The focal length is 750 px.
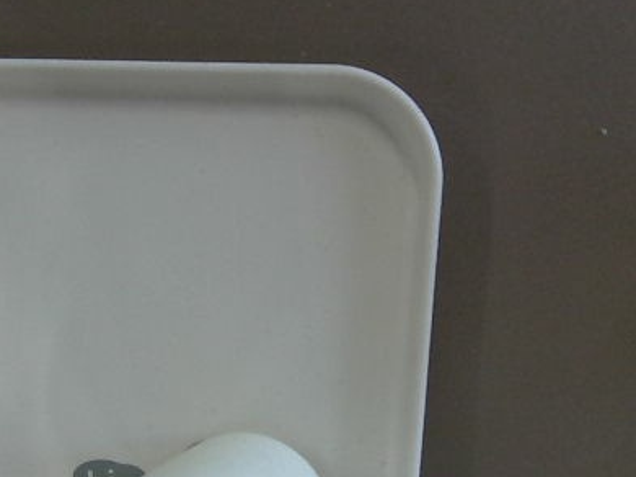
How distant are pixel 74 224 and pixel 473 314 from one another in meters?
0.14

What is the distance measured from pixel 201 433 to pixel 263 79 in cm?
11.9

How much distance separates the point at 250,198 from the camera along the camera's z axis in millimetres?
247

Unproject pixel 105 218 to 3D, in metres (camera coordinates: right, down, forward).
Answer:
(-0.072, -0.007, 0.252)

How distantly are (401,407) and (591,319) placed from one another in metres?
0.06

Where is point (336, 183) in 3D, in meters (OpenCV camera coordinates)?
(0.006, -0.017, 0.244)

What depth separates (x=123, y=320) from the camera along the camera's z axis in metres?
0.25

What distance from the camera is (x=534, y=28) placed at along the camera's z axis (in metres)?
0.24

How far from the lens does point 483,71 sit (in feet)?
0.79

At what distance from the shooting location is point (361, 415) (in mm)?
245

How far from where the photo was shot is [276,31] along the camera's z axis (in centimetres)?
24.6

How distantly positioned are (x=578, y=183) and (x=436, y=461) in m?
0.10

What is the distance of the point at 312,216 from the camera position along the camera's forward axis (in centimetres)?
24.5

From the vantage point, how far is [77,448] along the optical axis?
255 millimetres

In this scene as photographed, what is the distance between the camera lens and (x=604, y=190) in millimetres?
239

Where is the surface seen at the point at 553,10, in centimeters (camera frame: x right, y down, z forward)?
(7.0, -6.8, 23.8)

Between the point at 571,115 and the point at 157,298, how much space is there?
0.14 metres

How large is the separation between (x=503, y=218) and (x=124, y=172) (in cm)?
12.3
